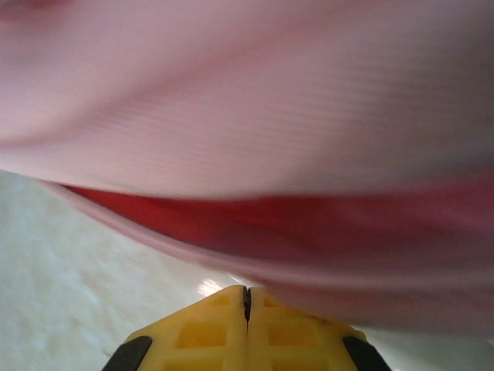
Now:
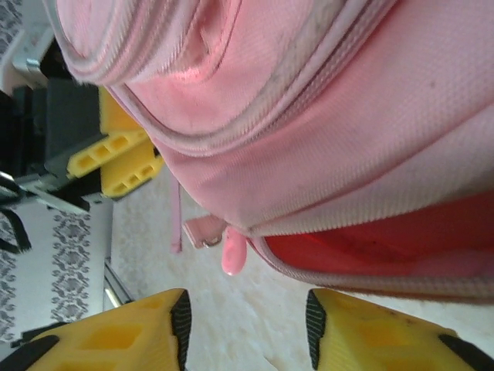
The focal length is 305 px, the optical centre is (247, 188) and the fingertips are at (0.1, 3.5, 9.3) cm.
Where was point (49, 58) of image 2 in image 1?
out of view
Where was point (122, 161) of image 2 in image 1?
out of view
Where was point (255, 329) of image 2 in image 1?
[95, 319]
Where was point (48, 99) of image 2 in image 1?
out of view
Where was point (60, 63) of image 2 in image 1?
out of view
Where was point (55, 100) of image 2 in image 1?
out of view
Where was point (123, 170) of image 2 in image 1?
out of view
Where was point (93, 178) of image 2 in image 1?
out of view
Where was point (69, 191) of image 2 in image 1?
out of view
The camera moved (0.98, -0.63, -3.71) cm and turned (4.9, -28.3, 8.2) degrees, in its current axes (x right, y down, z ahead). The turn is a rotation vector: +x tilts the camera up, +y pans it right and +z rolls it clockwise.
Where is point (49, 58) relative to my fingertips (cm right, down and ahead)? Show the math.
Match in image 1: out of view, so can't triangulate
Estimated depth ~ 21.8 cm
Right of the camera ~ -14.4 cm
Down from the camera ~ -9.5 cm
Offset = (right, down, depth) - fingertips = (-14.4, -9.5, 21.8) - (0.1, 3.5, 9.3) = (-14.5, -13.0, 12.5) cm
Is that point where the fingertips would close? no
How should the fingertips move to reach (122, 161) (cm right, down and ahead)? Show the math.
Match in image 1: out of view, so can't triangulate
Estimated depth ~ 22.2 cm
Right of the camera = (x - centre x) * depth / focal length = (122 - 247) * 22.2 / 305 = -9.1 cm
Down from the camera = (y - centre y) * depth / focal length = (161 - 188) * 22.2 / 305 = -2.0 cm
Offset = (right, down, depth) - fingertips = (-9.1, -2.0, 22.2) - (0.1, 3.5, 9.3) = (-9.2, -5.5, 12.9) cm
Is that point where the fingertips would close? no
